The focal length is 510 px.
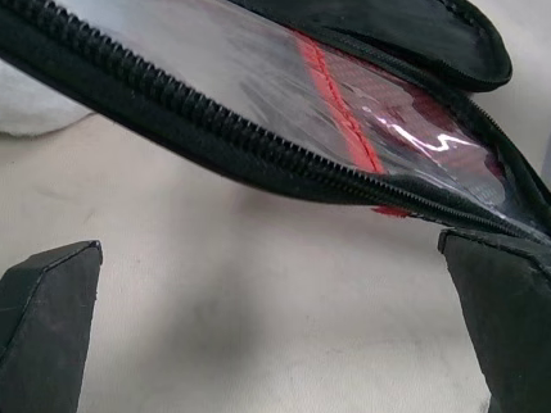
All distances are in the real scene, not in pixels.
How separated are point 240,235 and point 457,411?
87 millimetres

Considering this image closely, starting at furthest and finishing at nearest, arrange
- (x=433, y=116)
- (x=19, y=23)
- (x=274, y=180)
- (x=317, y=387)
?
1. (x=433, y=116)
2. (x=317, y=387)
3. (x=274, y=180)
4. (x=19, y=23)

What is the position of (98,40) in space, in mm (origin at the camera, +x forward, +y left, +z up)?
(72, 26, 25)

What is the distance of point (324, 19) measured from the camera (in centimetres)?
26.4

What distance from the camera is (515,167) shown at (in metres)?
0.218

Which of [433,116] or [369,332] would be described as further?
[433,116]

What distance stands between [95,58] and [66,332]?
0.045 m

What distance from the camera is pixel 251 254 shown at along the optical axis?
0.175m

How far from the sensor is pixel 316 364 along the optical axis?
15.9cm

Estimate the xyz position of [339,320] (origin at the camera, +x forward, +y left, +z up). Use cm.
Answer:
(17.0, -2.1, -3.7)

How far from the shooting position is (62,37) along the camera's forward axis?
0.235 ft

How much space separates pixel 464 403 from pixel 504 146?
0.365 ft

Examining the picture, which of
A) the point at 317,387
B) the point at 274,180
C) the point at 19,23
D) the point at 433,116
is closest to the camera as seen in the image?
the point at 19,23

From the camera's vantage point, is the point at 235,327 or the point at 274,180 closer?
the point at 274,180

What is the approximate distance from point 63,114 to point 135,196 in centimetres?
3.7

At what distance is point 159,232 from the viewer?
0.168 metres

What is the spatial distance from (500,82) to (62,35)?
25.0 centimetres

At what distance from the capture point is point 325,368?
0.523 ft

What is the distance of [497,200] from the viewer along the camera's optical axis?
0.601 feet

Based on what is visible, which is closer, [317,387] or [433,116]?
[317,387]

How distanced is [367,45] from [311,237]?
110 millimetres

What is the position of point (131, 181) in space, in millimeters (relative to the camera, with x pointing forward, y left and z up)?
(176, 51, 9)

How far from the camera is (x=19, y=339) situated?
0.063 meters
